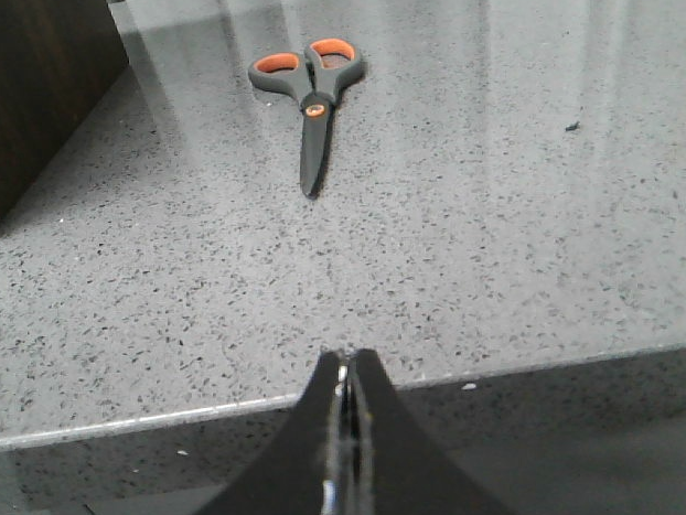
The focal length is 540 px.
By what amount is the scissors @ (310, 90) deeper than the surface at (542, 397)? It's 6.5 inches farther away.
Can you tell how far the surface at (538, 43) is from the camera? 14.2 inches.
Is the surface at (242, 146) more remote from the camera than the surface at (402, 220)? Yes
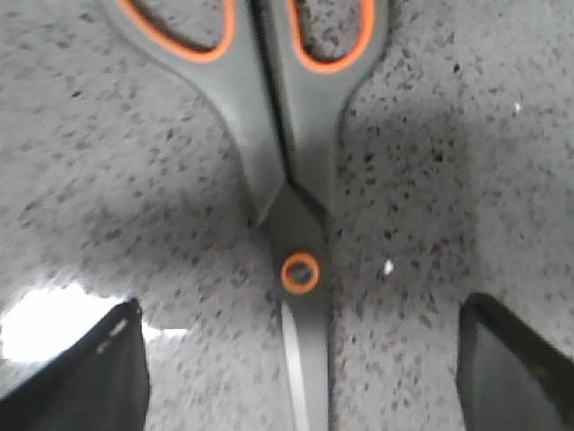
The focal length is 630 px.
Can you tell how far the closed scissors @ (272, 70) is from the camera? 6.8 inches.
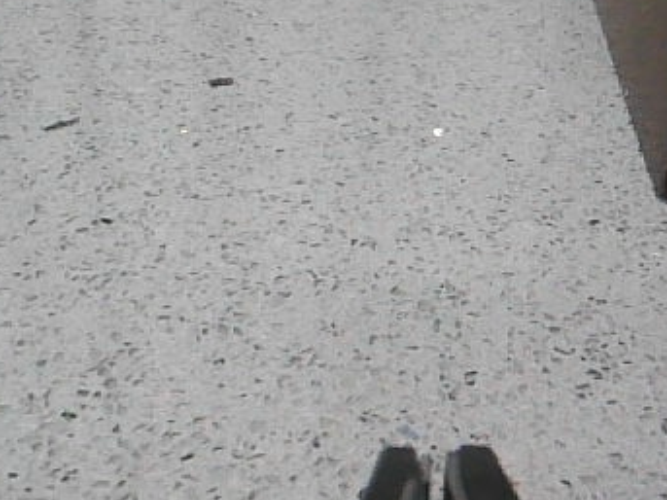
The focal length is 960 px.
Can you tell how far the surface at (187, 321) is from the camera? 8.7 inches.
